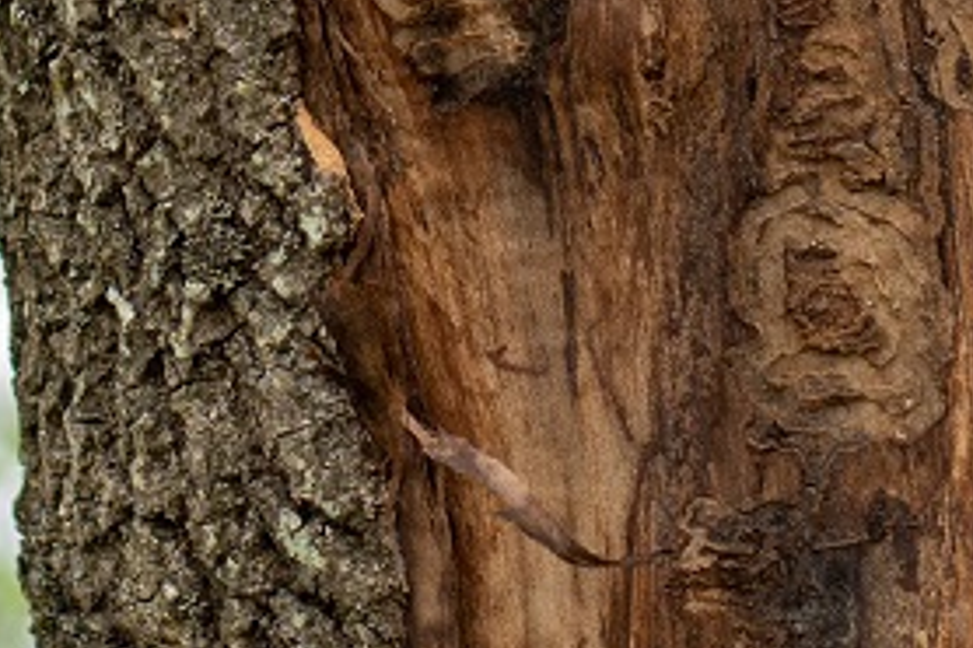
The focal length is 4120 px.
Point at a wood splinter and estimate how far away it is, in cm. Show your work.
Location: (523, 499)
Opposite edges: (404, 425), (666, 562)
Apparent size = √((666 − 404)² + (562 − 425)²) = 296 px
Physical size ≈ 5.4 cm
Distance from the camera = focal length × physical size / apparent size = 4120 × 5.4 / 296 = 75.2 cm
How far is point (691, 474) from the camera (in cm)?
74.6
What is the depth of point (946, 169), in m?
0.745
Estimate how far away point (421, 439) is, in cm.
74.8
